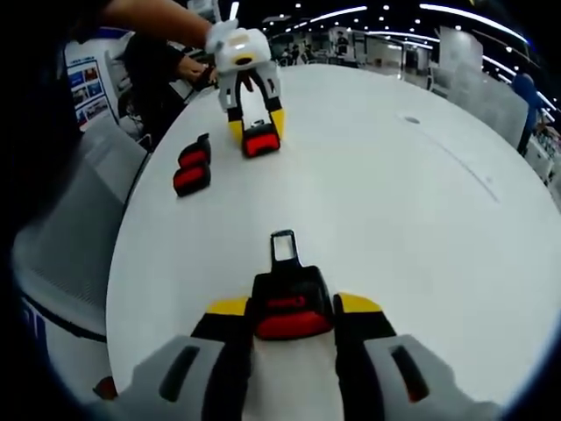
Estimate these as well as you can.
1. I'm trying to figure out how much farther back pixel column 391, row 193 is than pixel column 233, row 262. Any idea?
[A] 13 mm [B] 4 mm [C] 7 mm [D] 26 mm
D
2. Which is closer: pixel column 138, row 250, pixel column 181, row 97?
[A] pixel column 181, row 97 [B] pixel column 138, row 250
B
3. What's the distance to pixel column 391, row 125 from the camera position?
[A] 288 mm [B] 148 mm
A
4. What's the depth to pixel column 334, row 353?
[A] 243 mm [B] 97 mm [C] 154 mm
B
5. What distance separates pixel column 330, row 288 from the camera?
[A] 279 mm [B] 129 mm
B
6. Determine the distance from pixel column 138, row 250 to pixel column 391, row 125.
[A] 234 mm [B] 461 mm
B
7. Next, the distance between pixel column 233, row 262 and pixel column 391, row 193.
[A] 309 mm [B] 541 mm [C] 177 mm
C
